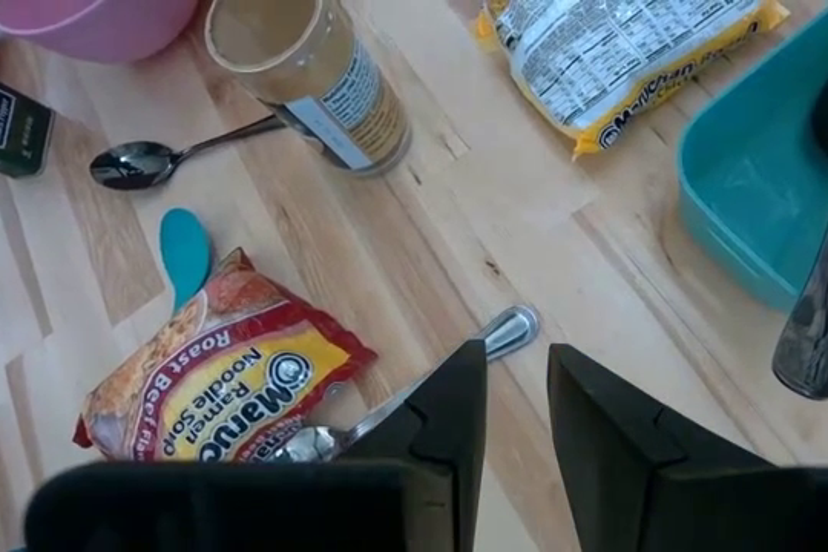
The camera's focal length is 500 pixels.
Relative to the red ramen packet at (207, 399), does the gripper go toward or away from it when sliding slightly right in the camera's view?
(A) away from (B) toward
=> A
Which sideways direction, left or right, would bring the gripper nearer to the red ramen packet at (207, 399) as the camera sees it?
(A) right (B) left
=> B
